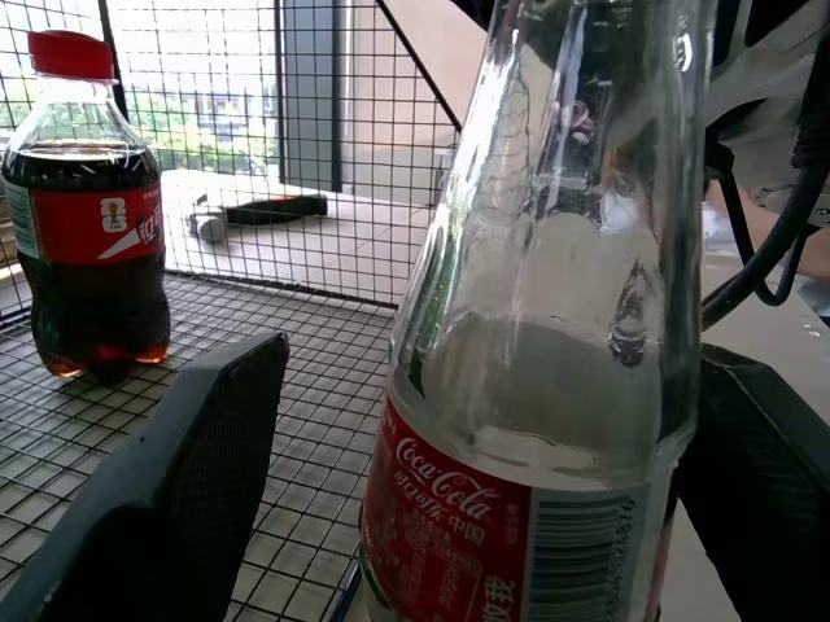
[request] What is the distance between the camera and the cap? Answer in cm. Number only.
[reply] 20.9
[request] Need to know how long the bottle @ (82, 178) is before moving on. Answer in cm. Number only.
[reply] 15.9
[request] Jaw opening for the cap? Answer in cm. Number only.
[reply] 1.8
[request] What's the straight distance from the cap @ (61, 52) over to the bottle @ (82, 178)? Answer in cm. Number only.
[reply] 5.0
